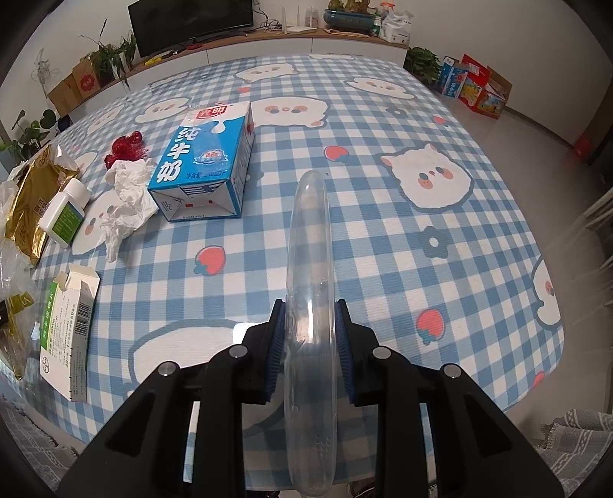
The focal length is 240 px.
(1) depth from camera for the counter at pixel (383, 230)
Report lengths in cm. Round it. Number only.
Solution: 17
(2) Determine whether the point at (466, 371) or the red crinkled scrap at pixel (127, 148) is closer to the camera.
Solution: point at (466, 371)
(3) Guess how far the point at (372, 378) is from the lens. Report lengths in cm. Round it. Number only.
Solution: 6
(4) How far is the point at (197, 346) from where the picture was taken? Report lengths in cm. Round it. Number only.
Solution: 13
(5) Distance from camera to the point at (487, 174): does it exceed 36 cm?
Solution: no
